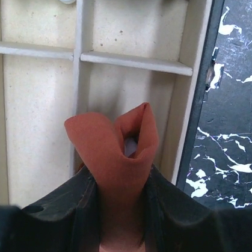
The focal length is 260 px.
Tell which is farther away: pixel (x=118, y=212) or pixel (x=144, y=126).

Pixel (x=144, y=126)

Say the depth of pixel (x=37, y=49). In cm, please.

About 13.1 cm

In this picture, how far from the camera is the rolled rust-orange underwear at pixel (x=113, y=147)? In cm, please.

About 11.1 cm

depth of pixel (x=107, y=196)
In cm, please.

About 10.6 cm

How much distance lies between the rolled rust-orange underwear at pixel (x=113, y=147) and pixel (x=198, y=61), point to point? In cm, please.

About 5.8 cm

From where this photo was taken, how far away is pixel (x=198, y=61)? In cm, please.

About 12.5 cm

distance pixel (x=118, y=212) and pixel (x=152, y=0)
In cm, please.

About 12.3 cm

